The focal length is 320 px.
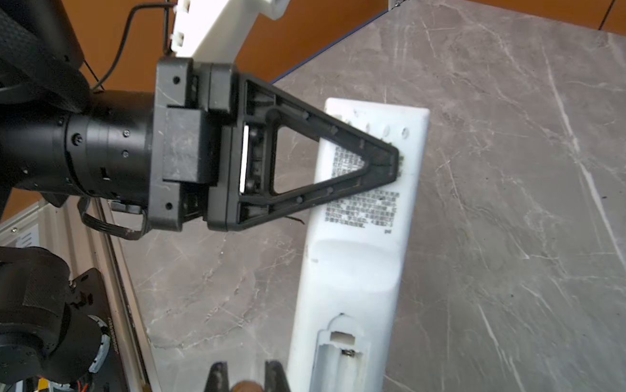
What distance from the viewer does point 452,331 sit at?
0.303 metres

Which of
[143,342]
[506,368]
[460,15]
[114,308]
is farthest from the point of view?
[460,15]

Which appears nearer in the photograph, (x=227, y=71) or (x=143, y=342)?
(x=227, y=71)

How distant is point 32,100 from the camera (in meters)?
0.121

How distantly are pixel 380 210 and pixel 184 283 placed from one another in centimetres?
28.2

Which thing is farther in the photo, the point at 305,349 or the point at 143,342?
the point at 143,342

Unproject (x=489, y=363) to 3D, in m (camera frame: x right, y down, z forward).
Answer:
(0.136, 0.125, 0.287)

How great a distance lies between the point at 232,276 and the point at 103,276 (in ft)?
0.590

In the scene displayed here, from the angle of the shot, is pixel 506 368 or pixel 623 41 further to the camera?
pixel 623 41

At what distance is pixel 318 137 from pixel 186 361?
0.266 metres

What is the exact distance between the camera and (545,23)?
21.85 inches

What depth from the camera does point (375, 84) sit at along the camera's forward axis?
0.529m

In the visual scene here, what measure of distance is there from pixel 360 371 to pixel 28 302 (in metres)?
0.255

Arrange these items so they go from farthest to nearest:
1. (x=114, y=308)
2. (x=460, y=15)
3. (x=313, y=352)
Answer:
(x=460, y=15), (x=114, y=308), (x=313, y=352)

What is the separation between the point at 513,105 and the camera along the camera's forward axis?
18.04 inches

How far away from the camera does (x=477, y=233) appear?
0.357 metres

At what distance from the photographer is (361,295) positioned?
165 mm

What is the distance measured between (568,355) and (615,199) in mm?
162

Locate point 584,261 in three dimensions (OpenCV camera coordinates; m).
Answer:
(0.230, 0.053, 0.330)

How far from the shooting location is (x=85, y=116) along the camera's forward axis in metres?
0.137

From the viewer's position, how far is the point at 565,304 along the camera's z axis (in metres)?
0.310

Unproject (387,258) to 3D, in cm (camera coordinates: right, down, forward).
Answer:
(3.4, 2.8, 16.5)

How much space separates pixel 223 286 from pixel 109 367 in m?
0.138
